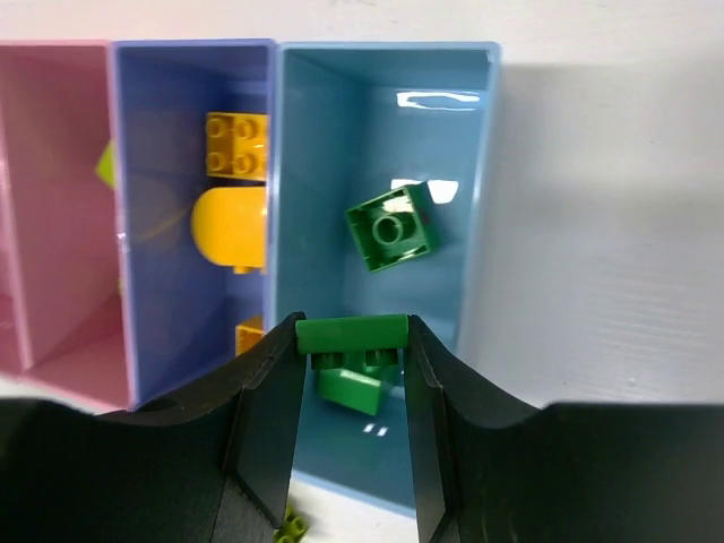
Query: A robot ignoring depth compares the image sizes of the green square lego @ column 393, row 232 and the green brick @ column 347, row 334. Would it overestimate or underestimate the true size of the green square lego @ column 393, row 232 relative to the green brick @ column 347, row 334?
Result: underestimate
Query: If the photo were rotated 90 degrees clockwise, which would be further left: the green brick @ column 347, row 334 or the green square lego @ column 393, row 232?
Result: the green brick
